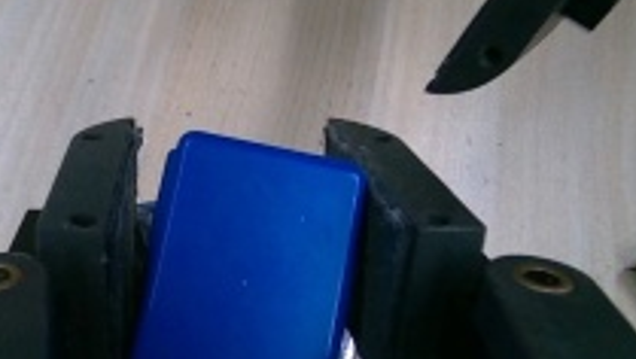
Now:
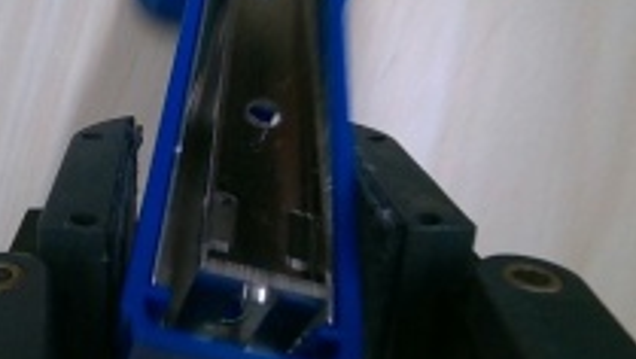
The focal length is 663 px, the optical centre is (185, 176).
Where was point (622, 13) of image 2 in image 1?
out of view
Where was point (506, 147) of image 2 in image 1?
out of view
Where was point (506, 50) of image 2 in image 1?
out of view
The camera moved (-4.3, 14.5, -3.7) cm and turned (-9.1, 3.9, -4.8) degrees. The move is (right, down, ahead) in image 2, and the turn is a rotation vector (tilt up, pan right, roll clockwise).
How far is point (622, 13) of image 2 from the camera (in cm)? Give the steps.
Match in image 1: out of view, so can't triangulate
Depth ≈ 16.9 cm
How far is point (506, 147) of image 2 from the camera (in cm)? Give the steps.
Match in image 1: out of view, so can't triangulate
Depth ≈ 15.9 cm
